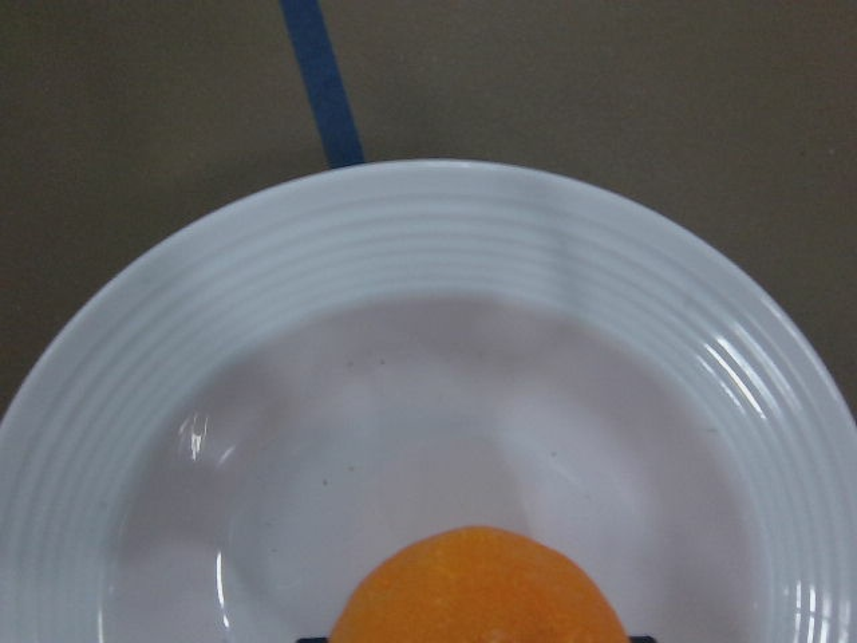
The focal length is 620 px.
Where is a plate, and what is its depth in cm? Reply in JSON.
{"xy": [442, 268], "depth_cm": 15.2}
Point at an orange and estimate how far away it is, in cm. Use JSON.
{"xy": [476, 590], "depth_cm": 13.5}
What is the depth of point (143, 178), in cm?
16.5
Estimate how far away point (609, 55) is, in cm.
16.7
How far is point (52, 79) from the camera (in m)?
0.162
